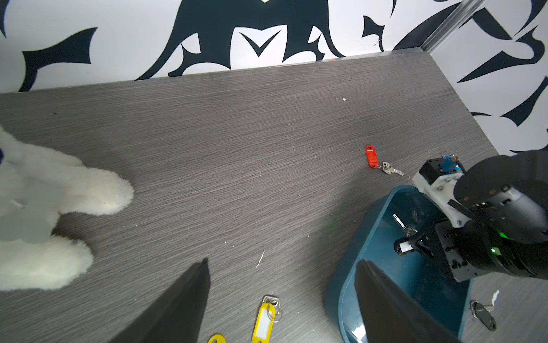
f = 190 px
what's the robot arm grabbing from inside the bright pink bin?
the bin is actually teal, not pink, and it's hard to tell what the arm is grabbing.
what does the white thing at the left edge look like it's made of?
fluffy plush fabric
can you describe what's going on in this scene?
a robot arm is reaching into a teal bin that sits on a grey wood-look surface, with a few tagged keys lying around it. part of a fluffy white plush thing shows on the left, and a white panel with bold black shapes runs along the back. two dark gripper fingers poke in from the bottom.
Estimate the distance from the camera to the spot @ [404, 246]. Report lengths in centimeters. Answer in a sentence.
Along the camera's viewing axis, the spot @ [404, 246] is 31.4 centimeters out.
